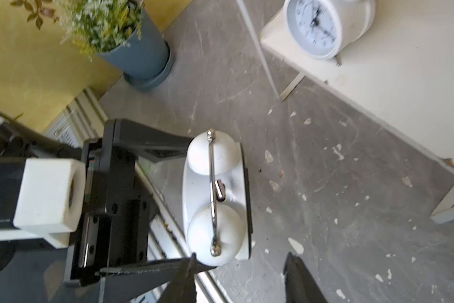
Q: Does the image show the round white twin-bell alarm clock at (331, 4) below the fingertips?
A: No.
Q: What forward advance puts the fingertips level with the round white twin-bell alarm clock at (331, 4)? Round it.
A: 19 centimetres.
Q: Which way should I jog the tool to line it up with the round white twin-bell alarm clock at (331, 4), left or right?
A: Right.
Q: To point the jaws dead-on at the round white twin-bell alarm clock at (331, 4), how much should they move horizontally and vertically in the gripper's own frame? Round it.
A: 8 centimetres to the right, 7 centimetres up.
